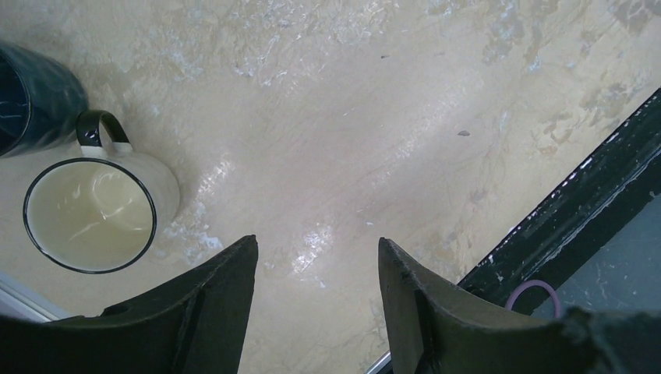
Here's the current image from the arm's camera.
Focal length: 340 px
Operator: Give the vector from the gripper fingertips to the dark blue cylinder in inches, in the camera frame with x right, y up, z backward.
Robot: (-7.9, 3.5, -3.1)
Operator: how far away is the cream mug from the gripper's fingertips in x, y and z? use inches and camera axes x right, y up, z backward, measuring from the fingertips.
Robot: (-8.7, 0.1, -6.3)
